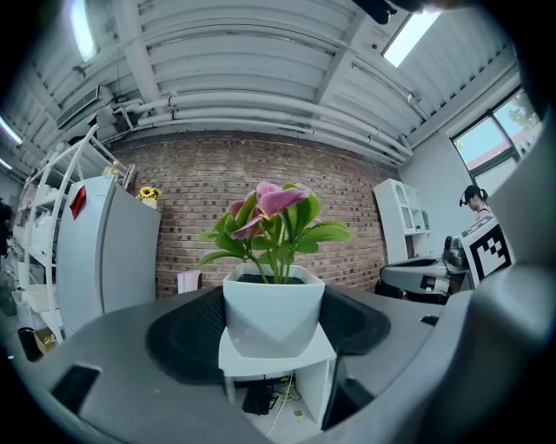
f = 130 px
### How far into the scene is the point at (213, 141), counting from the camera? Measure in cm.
approximately 120 cm

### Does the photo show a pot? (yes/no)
yes

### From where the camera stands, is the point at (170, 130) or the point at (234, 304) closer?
the point at (234, 304)

